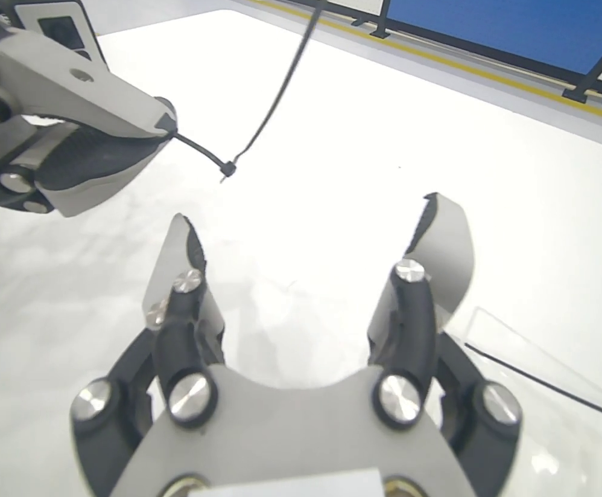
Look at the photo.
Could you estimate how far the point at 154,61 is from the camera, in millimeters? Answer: ~398 mm
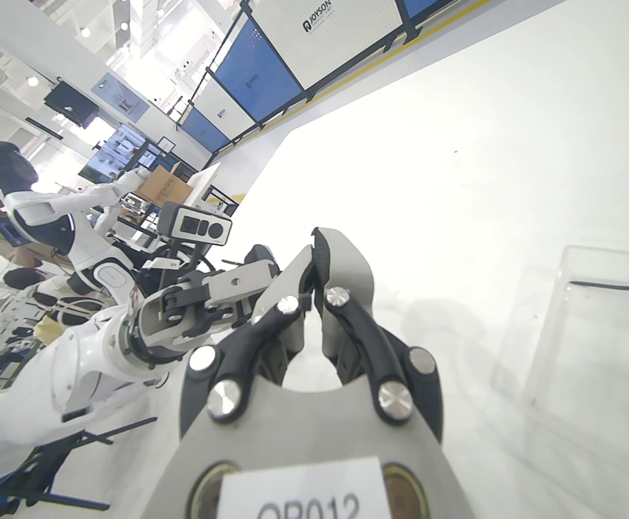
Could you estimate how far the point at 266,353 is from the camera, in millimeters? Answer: ~75 mm
